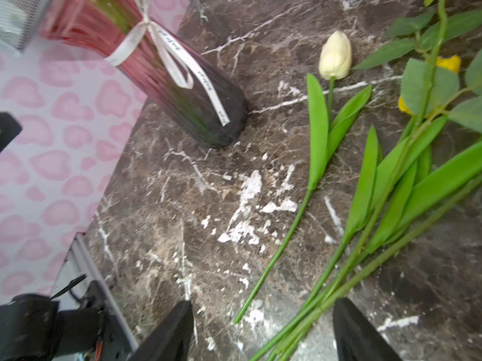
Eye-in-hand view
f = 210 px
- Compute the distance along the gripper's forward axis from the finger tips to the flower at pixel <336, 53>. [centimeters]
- 21.4 cm
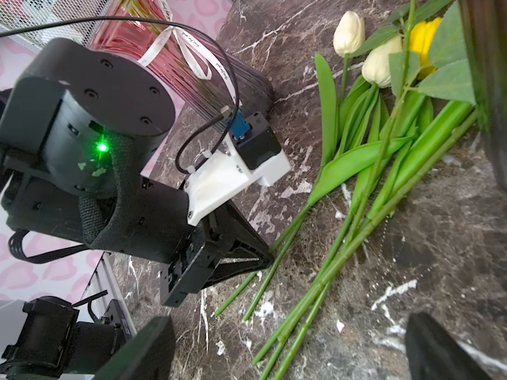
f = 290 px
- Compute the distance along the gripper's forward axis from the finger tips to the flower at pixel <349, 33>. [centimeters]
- 28.8 cm
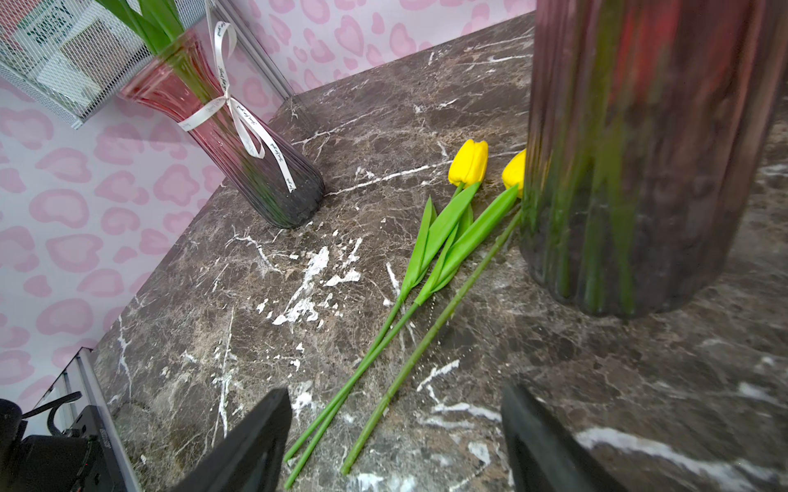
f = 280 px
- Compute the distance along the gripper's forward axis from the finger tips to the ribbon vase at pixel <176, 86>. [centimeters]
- 24.3 cm
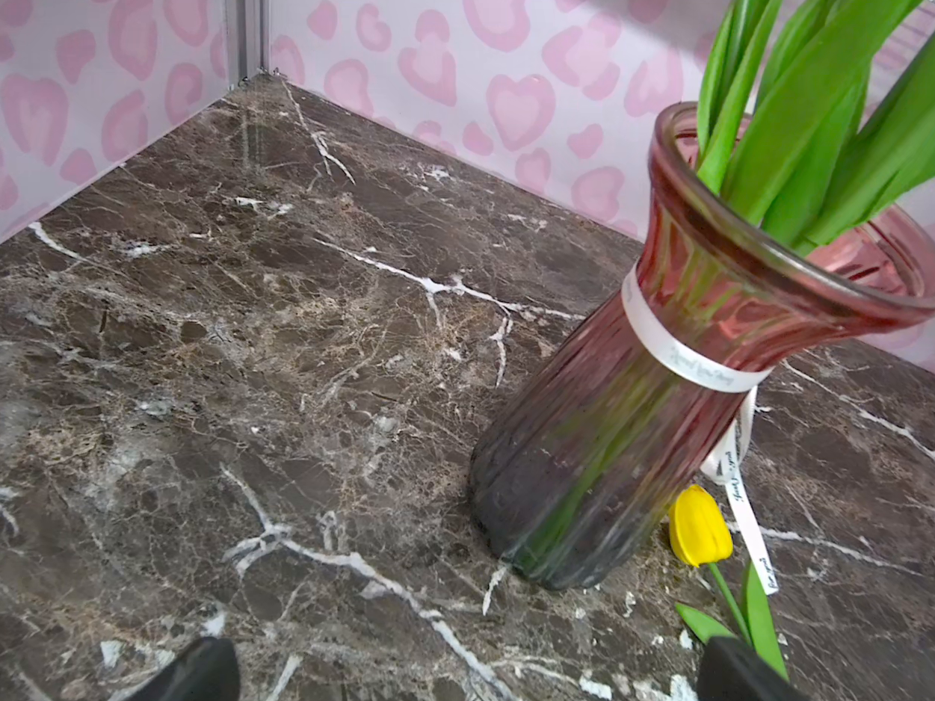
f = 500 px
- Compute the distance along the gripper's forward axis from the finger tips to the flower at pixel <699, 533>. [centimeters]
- 16.9 cm
